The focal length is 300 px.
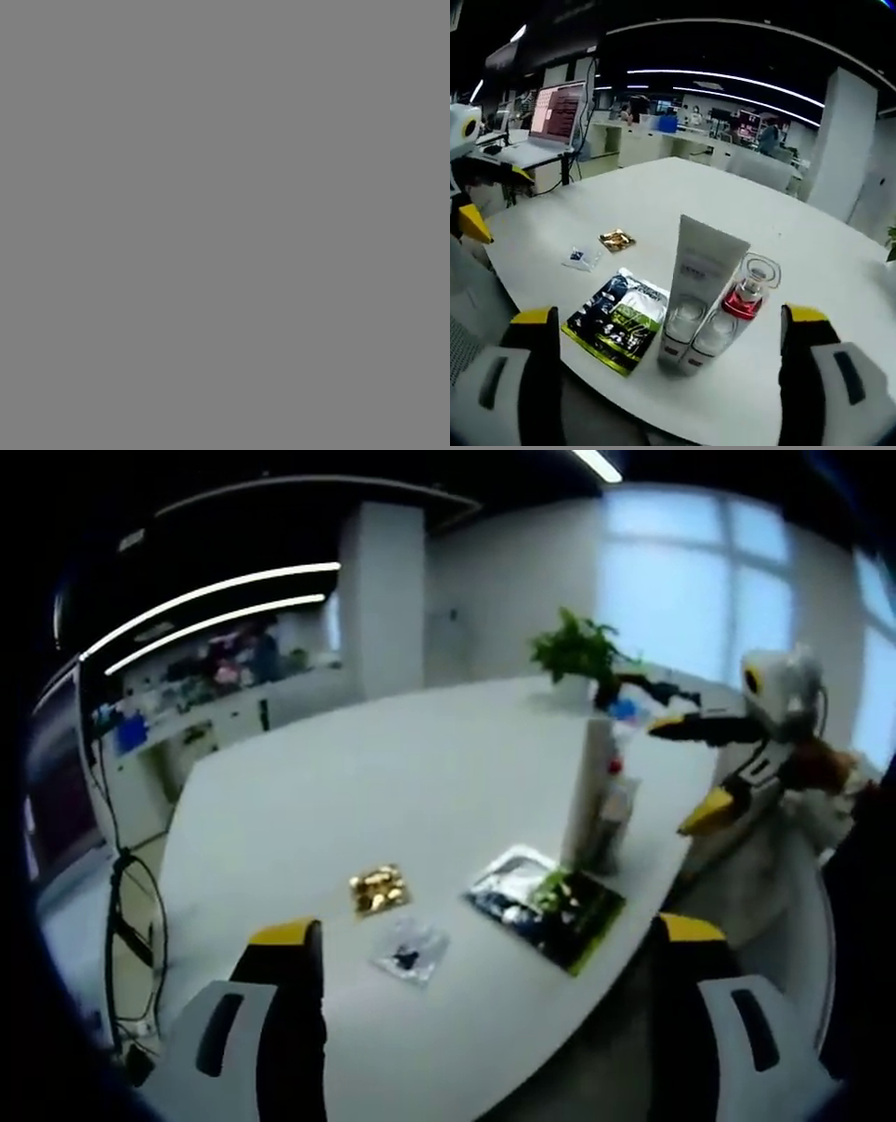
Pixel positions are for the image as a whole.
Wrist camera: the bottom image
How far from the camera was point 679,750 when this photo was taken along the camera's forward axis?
72.9cm

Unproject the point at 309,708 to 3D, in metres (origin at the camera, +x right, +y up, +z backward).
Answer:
(-0.715, 0.367, -1.078)

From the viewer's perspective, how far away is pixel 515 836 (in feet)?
1.327

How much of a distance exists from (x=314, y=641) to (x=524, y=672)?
3653 mm

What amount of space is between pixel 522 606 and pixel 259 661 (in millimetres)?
3209

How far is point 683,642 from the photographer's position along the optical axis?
1608 mm

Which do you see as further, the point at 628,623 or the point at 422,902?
the point at 628,623

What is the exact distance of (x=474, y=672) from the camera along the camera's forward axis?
300.8cm

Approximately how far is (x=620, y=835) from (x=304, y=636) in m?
5.292

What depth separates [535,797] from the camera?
49.2 centimetres

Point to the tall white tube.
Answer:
(591, 787)

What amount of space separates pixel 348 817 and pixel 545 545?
2.834 metres

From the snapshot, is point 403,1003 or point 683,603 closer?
point 403,1003

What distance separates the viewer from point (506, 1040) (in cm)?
17.7

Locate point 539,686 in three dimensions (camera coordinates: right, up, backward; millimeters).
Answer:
(306, 540, -1405)

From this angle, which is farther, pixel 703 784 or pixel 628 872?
pixel 703 784

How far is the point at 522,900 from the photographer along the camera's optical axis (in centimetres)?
30.6

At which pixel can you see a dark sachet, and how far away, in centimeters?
(549, 905), 29.8 centimeters

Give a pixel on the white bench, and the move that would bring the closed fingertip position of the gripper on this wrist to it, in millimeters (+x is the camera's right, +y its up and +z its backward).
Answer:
[421, 773], offset (-110, 93, -444)

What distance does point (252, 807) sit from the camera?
1.485 ft
